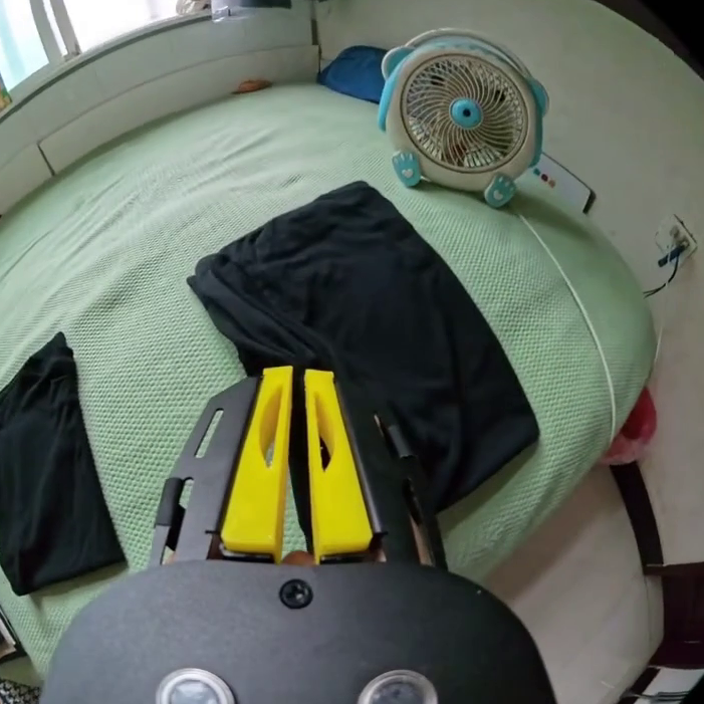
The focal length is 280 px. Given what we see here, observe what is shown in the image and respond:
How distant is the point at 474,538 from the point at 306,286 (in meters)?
0.313

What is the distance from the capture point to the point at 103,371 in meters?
0.271

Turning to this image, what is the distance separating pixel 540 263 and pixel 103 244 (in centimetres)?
77.8

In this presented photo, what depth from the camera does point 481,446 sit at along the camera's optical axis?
25.4cm

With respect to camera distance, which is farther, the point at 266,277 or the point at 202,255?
the point at 202,255

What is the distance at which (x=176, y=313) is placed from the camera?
0.313 meters

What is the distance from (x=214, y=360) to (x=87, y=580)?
12.78 inches

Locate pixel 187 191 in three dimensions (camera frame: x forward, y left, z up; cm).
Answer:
(45.8, 31.7, 33.8)

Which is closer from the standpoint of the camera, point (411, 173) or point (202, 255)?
point (202, 255)

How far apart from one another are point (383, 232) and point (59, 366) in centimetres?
45.6

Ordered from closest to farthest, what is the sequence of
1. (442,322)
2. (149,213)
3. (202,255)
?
(442,322)
(202,255)
(149,213)

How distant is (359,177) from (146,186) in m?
0.496

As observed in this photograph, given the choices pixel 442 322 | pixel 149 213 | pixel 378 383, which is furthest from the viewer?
pixel 149 213

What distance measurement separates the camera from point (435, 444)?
243 millimetres

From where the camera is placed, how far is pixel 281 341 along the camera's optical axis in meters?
0.260

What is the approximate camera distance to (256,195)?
436mm

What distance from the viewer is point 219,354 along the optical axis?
0.957 ft

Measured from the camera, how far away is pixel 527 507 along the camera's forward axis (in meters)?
0.256

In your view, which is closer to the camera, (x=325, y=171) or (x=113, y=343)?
(x=113, y=343)

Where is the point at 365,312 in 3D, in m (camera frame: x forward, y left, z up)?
(0.278, -0.013, 0.039)

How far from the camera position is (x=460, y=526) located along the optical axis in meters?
0.239

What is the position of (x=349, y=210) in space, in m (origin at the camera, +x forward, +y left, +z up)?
(0.349, -0.002, 0.187)

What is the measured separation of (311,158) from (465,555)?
70.0 cm
